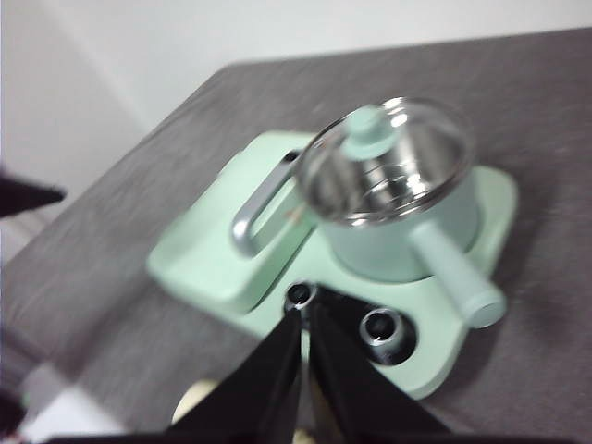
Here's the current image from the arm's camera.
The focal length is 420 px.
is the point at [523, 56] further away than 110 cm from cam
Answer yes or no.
no
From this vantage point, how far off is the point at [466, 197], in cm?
about 33.6 cm
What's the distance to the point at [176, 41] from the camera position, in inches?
about 44.7 in
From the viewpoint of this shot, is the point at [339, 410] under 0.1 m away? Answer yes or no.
yes
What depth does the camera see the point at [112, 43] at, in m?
about 1.297 m
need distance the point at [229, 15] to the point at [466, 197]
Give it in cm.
about 84.1 cm
